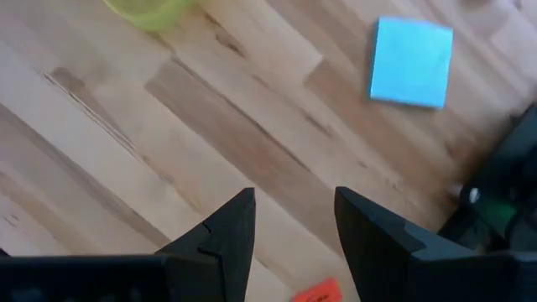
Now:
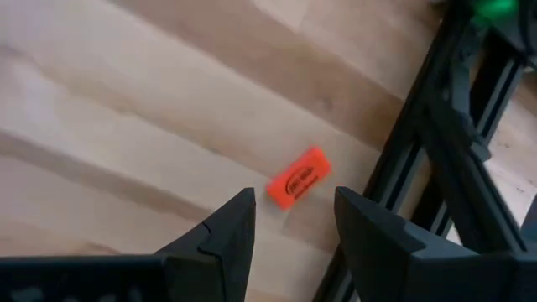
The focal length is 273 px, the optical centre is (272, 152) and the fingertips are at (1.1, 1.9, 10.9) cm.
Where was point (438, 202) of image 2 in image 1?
out of view
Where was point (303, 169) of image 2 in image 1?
[320, 294]
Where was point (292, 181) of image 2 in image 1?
[311, 300]
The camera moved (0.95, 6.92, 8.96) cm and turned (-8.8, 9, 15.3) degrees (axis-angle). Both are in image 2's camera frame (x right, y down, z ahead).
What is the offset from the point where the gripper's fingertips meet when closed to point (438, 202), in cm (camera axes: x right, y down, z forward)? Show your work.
In image 1: out of view, so can't triangulate
Depth by eye ~ 22.2 cm
Right of the camera = (x - centre x) * depth / focal length = (438 - 272) * 22.2 / 273 = 13.5 cm
Down from the camera = (y - centre y) * depth / focal length = (202 - 152) * 22.2 / 273 = 4.1 cm
From the fingertips = (right, down, depth) - fingertips = (13.5, 4.1, 22.2) - (1.1, 1.9, 10.9) = (12.4, 2.2, 11.3) cm
If I closed now, would that point be between the fingertips? no
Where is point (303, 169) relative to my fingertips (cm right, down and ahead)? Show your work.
In image 1: (320, 294)
Lens distortion: small
Without the rotation = (320, 294) rotated by (8.8, -9, -15.3) degrees = (303, 232)
Parallax in y = 232 - 169 = 63 px
Pixels from centre = 232 - 152 = 80 px
Depth = (focal length * move down - pixels from centre * move ahead) / parallax = (273 * 6.92 - 80 * 8.96) / 63 = (1889.16 - 716.8) / 63 = 1172.36 / 63 = 18.6 cm
Right of the camera = (x - centre x) * depth / focal length = (303 - 272) * 18.6 / 273 = 2.1 cm
Down from the camera = (y - centre y) * depth / focal length = (169 - 152) * 18.6 / 273 = 1.2 cm
From the fingertips = (right, down, depth) - fingertips = (2.1, 1.2, 18.6) - (1.1, 1.9, 10.9) = (1.0, -0.7, 7.7) cm
If I closed now, would that point be between the fingertips? no
